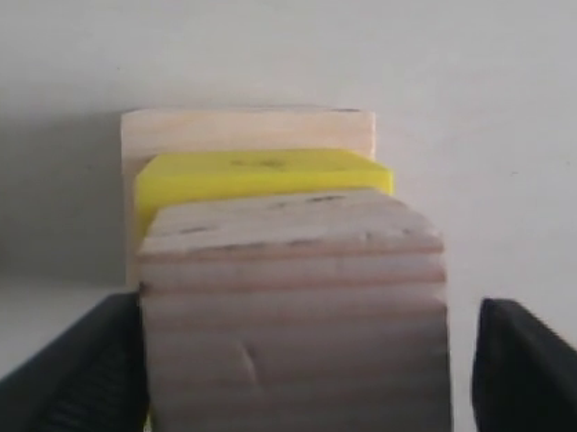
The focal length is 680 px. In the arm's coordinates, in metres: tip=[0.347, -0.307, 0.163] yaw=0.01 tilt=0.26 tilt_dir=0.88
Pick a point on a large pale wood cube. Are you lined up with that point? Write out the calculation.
Large pale wood cube: pixel (296, 312)
Going straight down, the gripper lands at: (322, 346)
Gap right in the picture ≈ -0.006 m
Gap up in the picture ≈ 0.011 m
Picture right, in the arm's axes = (cos(yaw), sin(yaw)) = (cos(0.01), sin(0.01)) = (1.000, 0.010)
Picture up, in the arm's axes = (-sin(yaw), cos(yaw)) = (-0.010, 1.000)
Move = gap right × picture right + gap up × picture up = -0.006 × (1.000, 0.010) + 0.011 × (-0.010, 1.000) = (-0.006, 0.011) m
Goal = tip + move = (0.347, -0.307) + (-0.006, 0.011) = (0.341, -0.296) m
Distance to move = √((-0.006)² + 0.011²) = 0.013 m
Lined up (within 0.02 m)? 0.013 < 0.02, so yes
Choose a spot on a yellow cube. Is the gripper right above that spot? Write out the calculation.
Yellow cube: pixel (173, 178)
Going straight down, the gripper lands at: (322, 346)
Gap right in the picture ≈ -0.027 m
Gap up in the picture ≈ 0.023 m
Picture right, in the arm's axes = (cos(yaw), sin(yaw)) = (cos(0.01), sin(0.01)) = (1.000, 0.010)
Picture up, in the arm's axes = (-sin(yaw), cos(yaw)) = (-0.010, 1.000)
Move = gap right × picture right + gap up × picture up = -0.027 × (1.000, 0.010) + 0.023 × (-0.010, 1.000) = (-0.027, 0.023) m
Goal = tip + move = (0.347, -0.307) + (-0.027, 0.023) = (0.320, -0.284) m
Distance to move = √((-0.027)² + 0.023²) = 0.035 m
Lined up (within 0.02 m)? 0.035 ≥ 0.02, so no
